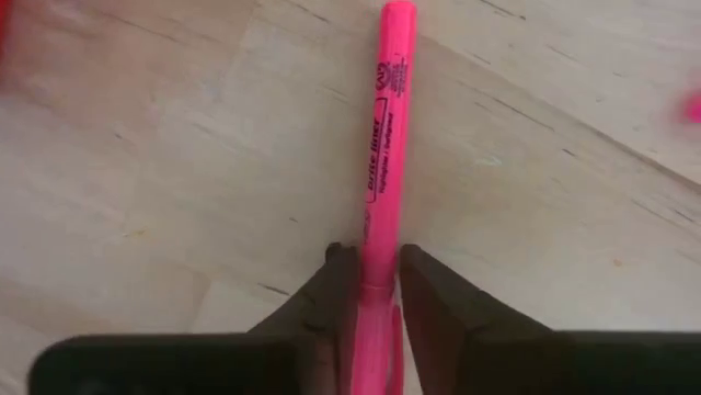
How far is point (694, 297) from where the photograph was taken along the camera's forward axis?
104mm

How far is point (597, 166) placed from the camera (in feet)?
0.318

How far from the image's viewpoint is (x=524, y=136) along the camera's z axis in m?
0.096

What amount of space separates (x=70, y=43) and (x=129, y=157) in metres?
0.034

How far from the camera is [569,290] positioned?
4.15 inches

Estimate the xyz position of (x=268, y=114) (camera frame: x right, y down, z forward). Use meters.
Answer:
(-0.022, -0.024, 0.098)

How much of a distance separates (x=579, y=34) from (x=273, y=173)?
8.9cm

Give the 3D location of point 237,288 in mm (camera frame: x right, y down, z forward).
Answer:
(-34, 27, 110)

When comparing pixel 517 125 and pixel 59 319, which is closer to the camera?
pixel 517 125

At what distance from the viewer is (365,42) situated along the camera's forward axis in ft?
0.304

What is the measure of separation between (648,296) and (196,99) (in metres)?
0.144

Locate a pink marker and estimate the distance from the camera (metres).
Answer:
[381,154], 0.093 metres

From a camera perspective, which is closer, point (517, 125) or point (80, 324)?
point (517, 125)

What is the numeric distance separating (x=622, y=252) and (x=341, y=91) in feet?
0.307

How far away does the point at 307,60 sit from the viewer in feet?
0.309

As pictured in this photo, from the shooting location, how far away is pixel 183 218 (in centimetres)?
10.6

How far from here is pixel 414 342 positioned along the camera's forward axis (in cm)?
9.3
